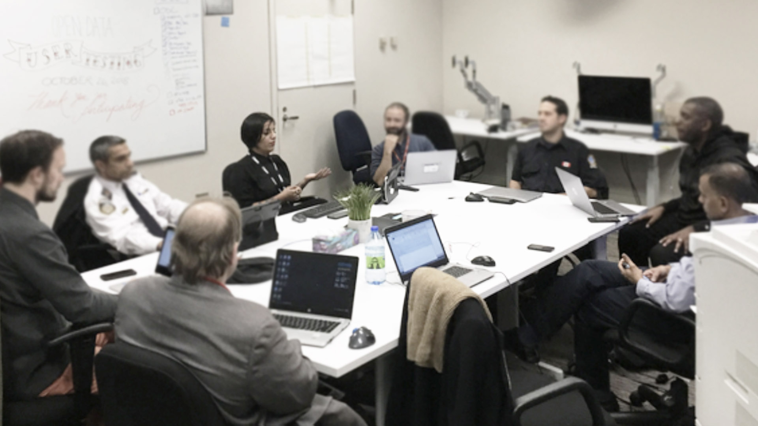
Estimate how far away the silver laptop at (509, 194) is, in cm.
434.4
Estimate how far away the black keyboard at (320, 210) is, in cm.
350.8
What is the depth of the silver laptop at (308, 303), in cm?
258.0
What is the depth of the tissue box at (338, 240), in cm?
325.0
